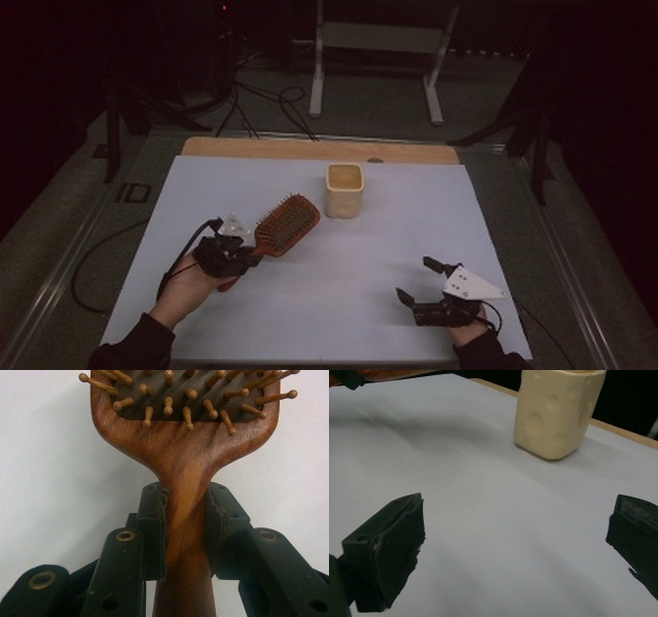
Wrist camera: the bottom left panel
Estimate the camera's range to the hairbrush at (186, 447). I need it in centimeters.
8.6 cm
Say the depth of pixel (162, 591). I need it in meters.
0.085 m
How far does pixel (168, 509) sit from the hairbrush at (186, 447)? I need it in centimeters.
2.5 cm
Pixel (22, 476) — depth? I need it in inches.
7.3 in
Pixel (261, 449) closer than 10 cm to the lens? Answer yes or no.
No
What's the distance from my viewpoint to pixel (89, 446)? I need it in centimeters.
19.8 cm
